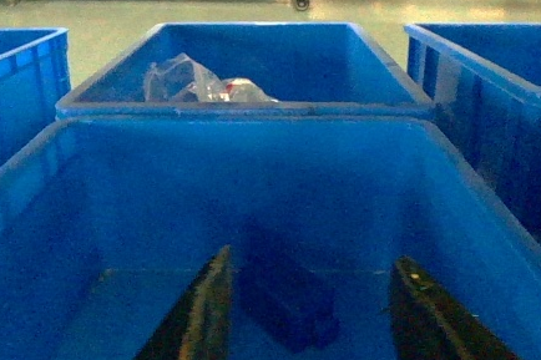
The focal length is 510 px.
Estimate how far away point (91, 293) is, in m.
0.454
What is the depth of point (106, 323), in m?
0.421
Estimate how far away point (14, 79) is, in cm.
70.0
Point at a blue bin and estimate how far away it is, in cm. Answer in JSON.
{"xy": [332, 59], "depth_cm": 86.7}
